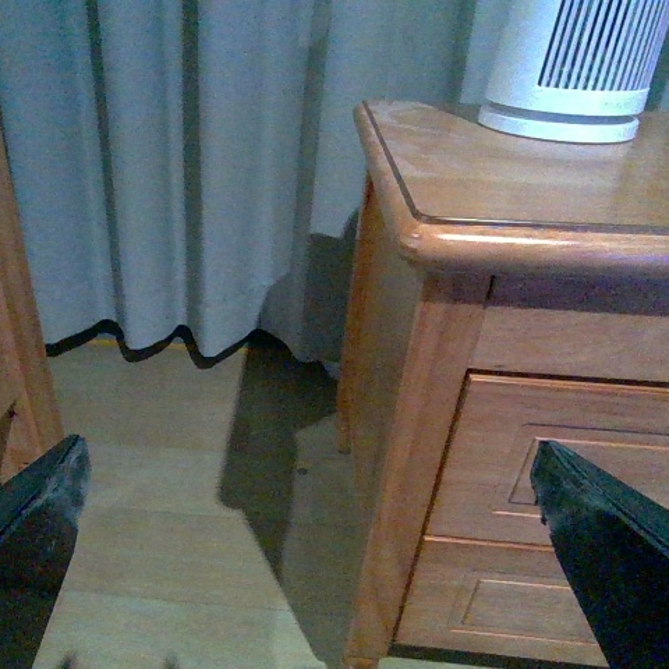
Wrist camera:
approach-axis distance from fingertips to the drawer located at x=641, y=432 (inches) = 7.5
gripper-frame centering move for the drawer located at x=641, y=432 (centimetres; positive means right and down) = [23.0, 15.1]
